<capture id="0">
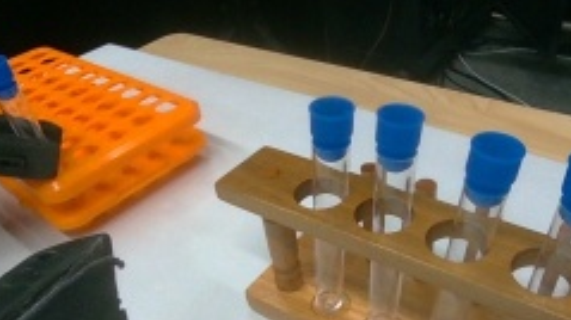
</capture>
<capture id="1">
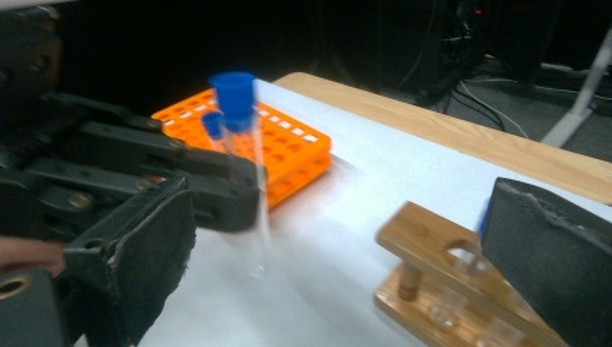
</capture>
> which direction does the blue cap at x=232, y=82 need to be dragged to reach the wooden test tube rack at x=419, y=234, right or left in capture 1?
Right
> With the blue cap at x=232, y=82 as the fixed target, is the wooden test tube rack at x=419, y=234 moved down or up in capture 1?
Up
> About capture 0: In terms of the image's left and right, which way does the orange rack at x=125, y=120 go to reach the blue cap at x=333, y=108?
Right
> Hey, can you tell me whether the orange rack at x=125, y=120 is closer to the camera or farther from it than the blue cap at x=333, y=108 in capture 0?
Farther
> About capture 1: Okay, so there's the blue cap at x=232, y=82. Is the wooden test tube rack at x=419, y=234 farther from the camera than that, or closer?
Farther
